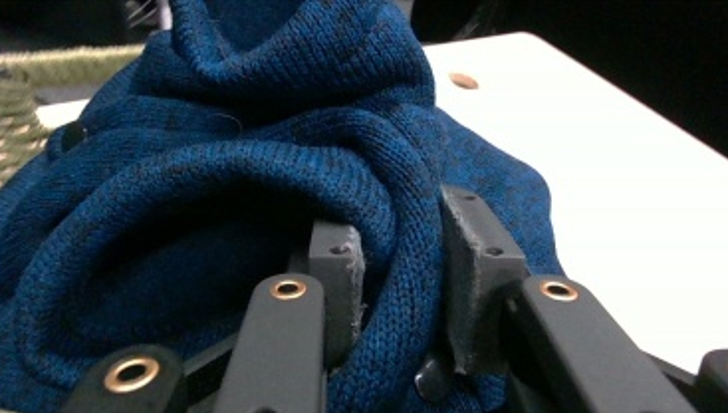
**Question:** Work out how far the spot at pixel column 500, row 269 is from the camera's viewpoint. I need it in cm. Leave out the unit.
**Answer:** 7.9

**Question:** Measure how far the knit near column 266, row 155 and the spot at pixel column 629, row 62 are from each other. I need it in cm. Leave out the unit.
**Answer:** 121.0

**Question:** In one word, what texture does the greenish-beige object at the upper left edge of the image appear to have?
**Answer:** Woven

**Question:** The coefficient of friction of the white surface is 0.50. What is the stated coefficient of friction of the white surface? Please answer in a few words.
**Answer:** It is 0.50.

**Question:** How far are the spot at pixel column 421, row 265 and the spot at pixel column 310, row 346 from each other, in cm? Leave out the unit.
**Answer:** 3.4

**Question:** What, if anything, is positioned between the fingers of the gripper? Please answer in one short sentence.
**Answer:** A fold of blue knitted fabric is between the gripper's fingers.

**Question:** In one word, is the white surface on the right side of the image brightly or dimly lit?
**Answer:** Brightly

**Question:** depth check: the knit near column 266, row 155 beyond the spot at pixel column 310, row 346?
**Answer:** yes

